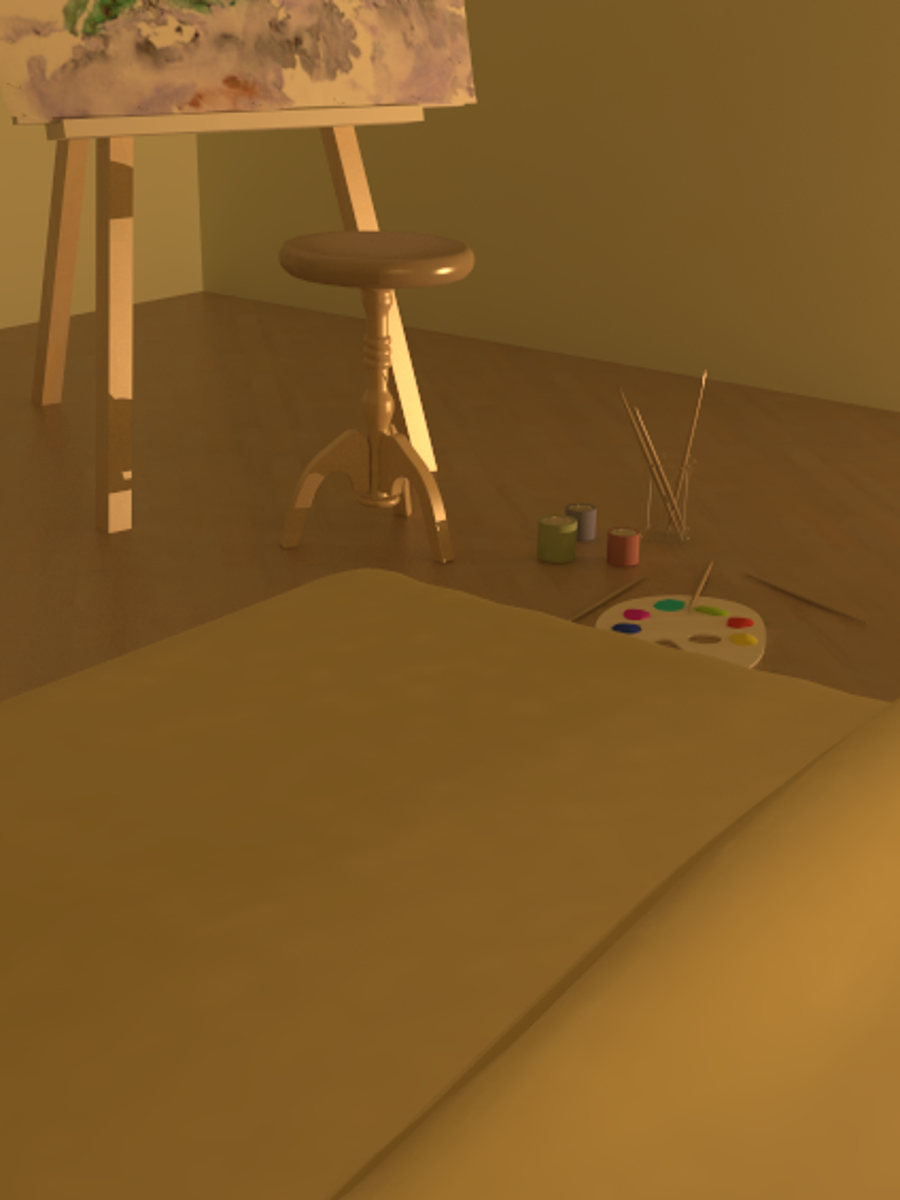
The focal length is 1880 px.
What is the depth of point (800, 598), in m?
3.370
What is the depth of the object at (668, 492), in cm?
364.9
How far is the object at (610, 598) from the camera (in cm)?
332.7
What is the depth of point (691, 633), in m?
3.187
